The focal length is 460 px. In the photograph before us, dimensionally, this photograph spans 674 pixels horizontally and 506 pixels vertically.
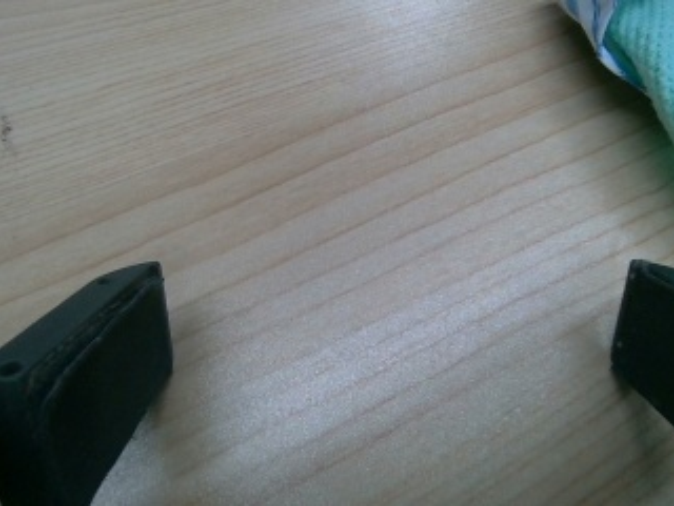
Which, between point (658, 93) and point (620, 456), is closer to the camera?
point (620, 456)

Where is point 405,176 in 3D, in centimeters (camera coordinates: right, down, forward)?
(1.8, -2.0, 11.8)

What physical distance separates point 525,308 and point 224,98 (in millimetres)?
98

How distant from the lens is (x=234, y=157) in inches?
4.80

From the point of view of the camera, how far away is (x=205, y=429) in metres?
0.09

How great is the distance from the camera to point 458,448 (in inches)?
3.51

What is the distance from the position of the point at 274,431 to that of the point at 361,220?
0.170 feet

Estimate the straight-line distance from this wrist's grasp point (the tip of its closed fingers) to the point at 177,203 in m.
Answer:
0.06

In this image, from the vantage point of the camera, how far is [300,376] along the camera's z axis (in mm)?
96

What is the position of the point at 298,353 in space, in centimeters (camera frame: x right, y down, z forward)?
(-0.8, 2.1, 9.8)

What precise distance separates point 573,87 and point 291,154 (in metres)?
0.08

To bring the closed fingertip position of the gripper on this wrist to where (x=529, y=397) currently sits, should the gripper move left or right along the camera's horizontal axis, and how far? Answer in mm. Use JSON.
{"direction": "right", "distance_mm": 29}

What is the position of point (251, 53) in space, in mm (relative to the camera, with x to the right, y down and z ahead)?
(-26, -60, 139)

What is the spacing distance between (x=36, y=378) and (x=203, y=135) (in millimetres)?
85

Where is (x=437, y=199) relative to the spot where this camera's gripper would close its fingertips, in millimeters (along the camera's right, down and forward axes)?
(14, -21, 1)

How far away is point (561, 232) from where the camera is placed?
0.11m

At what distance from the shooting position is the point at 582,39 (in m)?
0.14

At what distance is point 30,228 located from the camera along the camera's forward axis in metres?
0.11

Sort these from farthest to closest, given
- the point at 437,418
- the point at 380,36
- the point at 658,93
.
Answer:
the point at 380,36, the point at 658,93, the point at 437,418

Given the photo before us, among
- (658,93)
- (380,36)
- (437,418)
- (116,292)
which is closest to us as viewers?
(116,292)

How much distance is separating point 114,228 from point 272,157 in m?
0.04

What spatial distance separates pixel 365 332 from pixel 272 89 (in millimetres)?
76

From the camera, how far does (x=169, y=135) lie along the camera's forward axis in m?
0.13

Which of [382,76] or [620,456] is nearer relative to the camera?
[620,456]

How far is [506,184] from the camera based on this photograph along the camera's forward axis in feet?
0.38

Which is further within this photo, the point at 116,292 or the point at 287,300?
the point at 287,300

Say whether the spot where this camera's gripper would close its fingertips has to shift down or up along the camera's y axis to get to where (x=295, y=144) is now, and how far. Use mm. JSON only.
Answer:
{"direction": "up", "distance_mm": 37}
